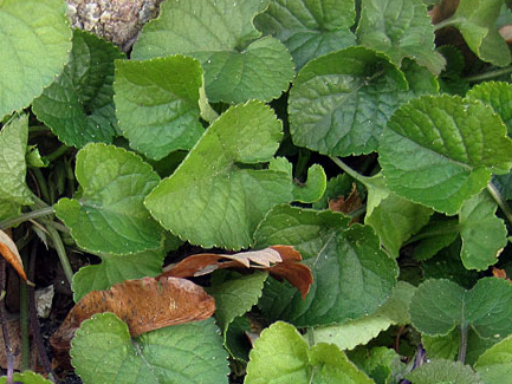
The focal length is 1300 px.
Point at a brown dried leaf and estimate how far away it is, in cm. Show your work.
Location: (137, 307)
Endpoints: (50, 338), (207, 293)
Size in pixels = √((207 - 50)² + (338 - 293)²) = 163 px
Physical size ≈ 3.4 cm
Distance = focal length · physical size / size in pixels = 1300 · 3.4 / 163 = 27.1 cm
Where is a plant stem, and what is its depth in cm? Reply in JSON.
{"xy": [507, 67], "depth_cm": 32.2}
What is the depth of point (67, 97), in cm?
28.7
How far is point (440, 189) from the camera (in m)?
0.280
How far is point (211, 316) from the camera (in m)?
0.274
